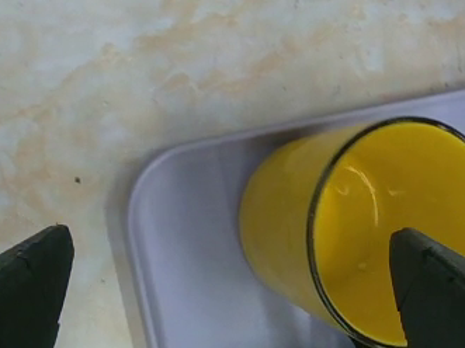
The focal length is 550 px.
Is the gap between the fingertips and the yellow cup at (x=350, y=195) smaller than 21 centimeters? yes
